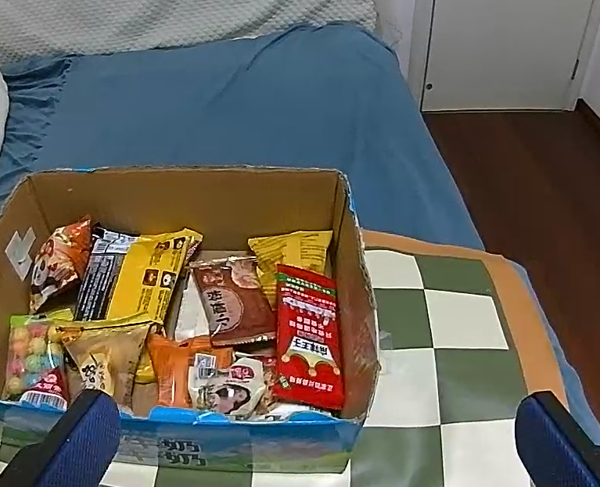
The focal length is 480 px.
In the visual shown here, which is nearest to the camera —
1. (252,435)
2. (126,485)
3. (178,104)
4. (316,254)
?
(252,435)

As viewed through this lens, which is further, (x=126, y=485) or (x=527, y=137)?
(x=527, y=137)

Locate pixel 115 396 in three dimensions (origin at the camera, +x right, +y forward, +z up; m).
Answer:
(-0.143, 0.341, -0.117)

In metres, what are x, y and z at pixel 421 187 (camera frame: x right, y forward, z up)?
(0.263, 1.024, 0.123)

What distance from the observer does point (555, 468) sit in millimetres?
83

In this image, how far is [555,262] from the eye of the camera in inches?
57.44

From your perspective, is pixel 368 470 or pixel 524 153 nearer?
pixel 368 470

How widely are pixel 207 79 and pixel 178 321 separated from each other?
1106 mm

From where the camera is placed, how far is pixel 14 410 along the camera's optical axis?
0.278m

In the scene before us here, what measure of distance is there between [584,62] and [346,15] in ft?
3.942

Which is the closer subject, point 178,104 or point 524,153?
point 178,104

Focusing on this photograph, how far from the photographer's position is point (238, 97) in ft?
4.213

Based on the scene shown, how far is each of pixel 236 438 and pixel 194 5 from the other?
5.092 feet

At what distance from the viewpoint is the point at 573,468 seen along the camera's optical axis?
0.076 m

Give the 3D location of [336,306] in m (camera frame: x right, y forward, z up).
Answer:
(0.033, 0.437, -0.058)

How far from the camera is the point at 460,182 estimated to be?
1.703 m

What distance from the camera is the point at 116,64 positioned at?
4.793ft

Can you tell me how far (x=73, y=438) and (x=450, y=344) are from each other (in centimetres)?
39.2

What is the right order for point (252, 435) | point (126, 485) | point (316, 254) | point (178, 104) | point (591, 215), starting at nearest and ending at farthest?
point (252, 435) → point (126, 485) → point (316, 254) → point (178, 104) → point (591, 215)

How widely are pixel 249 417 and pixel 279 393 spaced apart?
33mm

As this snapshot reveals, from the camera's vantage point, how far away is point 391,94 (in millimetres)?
1265

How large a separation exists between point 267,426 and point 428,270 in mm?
288

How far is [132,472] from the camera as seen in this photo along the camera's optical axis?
1.133 ft
